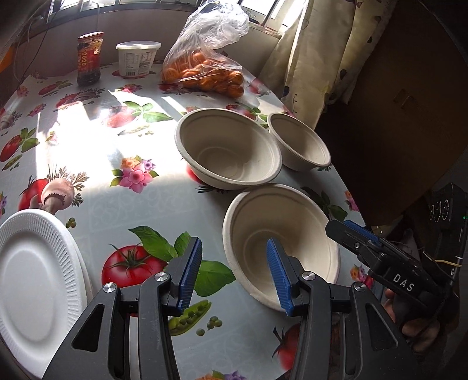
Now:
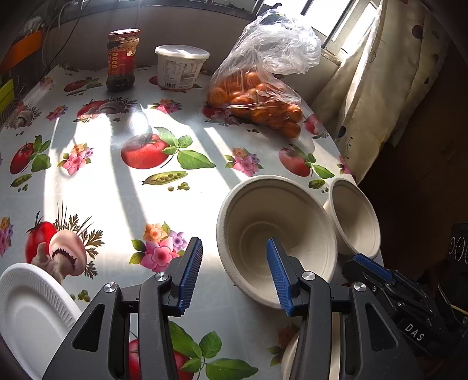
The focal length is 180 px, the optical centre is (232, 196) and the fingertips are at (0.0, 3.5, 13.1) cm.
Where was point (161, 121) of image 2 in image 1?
[127, 98]
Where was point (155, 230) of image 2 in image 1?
[129, 161]
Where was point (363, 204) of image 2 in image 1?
[307, 133]
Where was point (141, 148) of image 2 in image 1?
[114, 115]
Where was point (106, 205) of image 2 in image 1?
[89, 154]
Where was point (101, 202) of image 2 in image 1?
[86, 153]
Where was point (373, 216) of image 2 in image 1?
[320, 141]
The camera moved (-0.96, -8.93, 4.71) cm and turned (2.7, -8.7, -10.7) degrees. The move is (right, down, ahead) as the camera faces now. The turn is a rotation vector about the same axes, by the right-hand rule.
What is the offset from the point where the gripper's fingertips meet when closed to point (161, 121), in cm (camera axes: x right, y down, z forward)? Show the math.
Match in image 1: (127, 98)
Lens distortion: too large to triangulate
Depth: about 25.7 cm
Right of the camera: about -11.5 cm
Down from the camera: about -12.1 cm
Offset = (right, down, depth) - fingertips = (-11.5, -12.1, 25.7) - (0.0, 3.5, 13.1) = (-11.5, -15.6, 12.6) cm
Between the fingers? no
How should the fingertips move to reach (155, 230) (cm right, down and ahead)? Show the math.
Match in image 1: (129, 161)
Lens distortion: too large to triangulate
Depth: about 16.9 cm
Right of the camera: about -7.9 cm
Down from the camera: about 3.5 cm
Offset = (right, down, depth) - fingertips = (-7.9, 3.5, 16.9) - (0.0, 3.5, 13.1) = (-7.9, 0.0, 3.8) cm
Between the fingers? no
